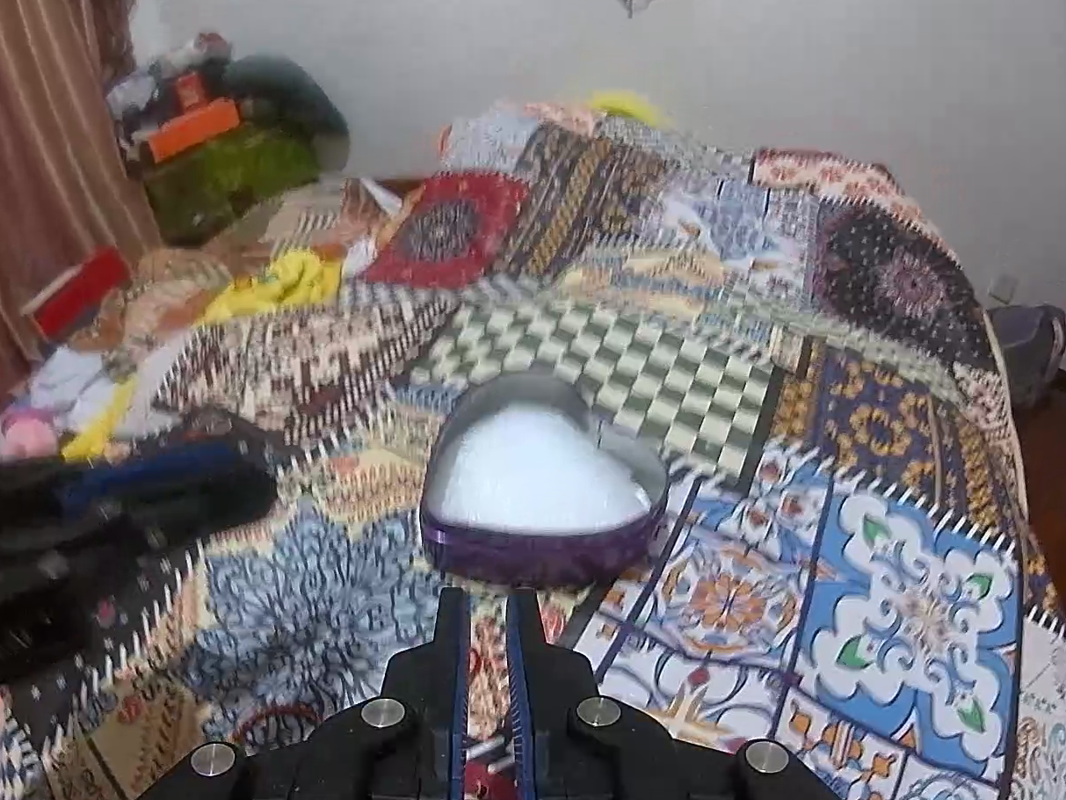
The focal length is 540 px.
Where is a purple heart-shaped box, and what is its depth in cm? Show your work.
Position in the image: (462, 549)
Opposite edges: (430, 458), (666, 508)
Size in pixels = √((666 − 430)² + (508 − 458)²) = 241 px
Actual size ≈ 9.5 cm
Depth = focal length × actual size ÷ size in pixels = 540 × 9.5 ÷ 241 = 21.3 cm
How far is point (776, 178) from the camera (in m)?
0.597
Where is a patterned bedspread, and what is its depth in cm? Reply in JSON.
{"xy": [844, 592], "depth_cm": 18.8}
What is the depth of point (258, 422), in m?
0.301
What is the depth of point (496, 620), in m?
0.198
